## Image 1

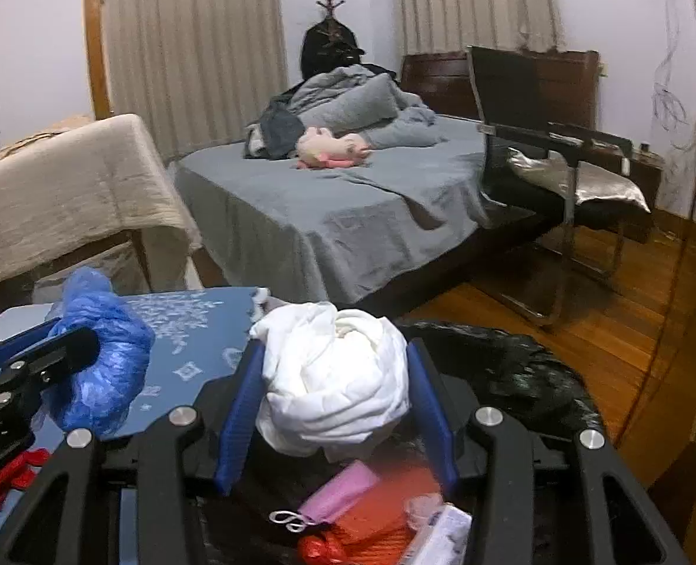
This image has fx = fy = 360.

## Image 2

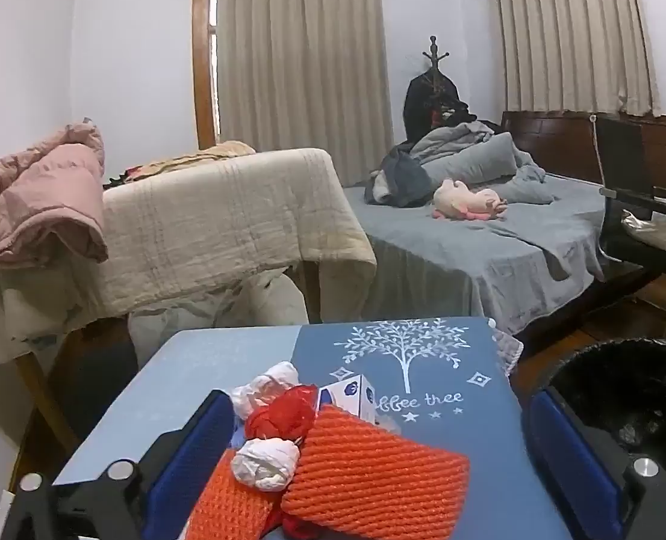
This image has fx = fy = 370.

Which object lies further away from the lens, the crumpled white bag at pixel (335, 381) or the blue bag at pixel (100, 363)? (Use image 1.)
The blue bag
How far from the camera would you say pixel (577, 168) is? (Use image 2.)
Around 230.6 cm
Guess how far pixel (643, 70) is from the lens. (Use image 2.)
Around 153.8 cm
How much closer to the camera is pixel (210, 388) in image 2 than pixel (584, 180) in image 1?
42.4 cm
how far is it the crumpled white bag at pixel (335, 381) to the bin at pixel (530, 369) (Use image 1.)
Around 25.4 cm
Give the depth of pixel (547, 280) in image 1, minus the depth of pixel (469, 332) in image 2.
77.0 cm
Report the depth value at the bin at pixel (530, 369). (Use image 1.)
Around 29.3 cm
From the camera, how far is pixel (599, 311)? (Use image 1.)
Around 112.1 cm
